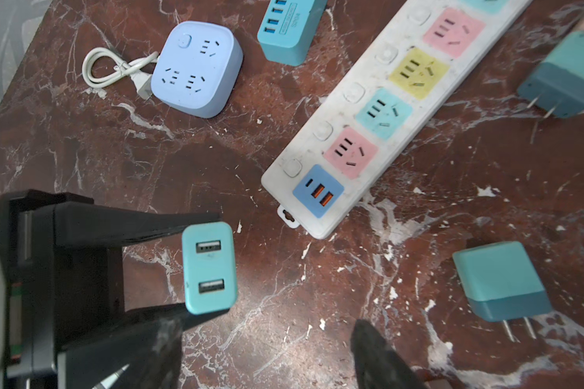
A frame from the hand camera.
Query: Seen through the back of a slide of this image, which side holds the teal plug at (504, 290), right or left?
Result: left
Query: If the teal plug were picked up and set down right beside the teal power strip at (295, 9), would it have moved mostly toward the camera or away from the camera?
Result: away from the camera
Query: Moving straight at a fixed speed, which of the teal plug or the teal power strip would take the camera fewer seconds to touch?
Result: the teal plug
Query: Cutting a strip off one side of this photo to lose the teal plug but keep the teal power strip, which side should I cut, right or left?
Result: right
